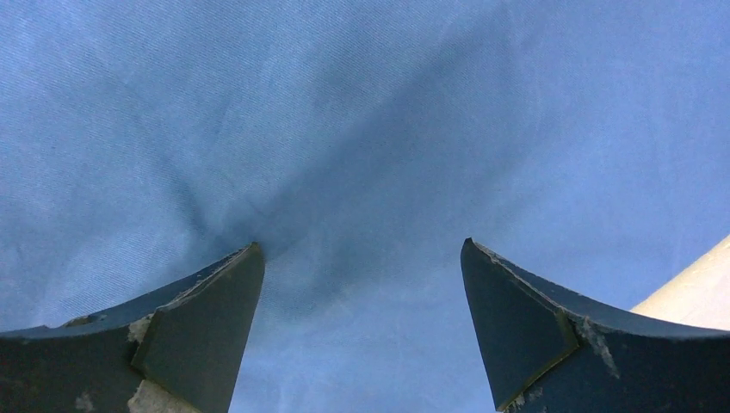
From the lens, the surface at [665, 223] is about 243 mm away.
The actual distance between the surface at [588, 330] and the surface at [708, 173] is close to 248 mm.
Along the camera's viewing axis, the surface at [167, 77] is 110 mm out.
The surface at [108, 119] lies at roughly 110 mm from the camera.
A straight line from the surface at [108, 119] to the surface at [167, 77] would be 22 mm long.
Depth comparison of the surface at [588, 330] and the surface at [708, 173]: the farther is the surface at [708, 173].
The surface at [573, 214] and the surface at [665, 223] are 90 mm apart.
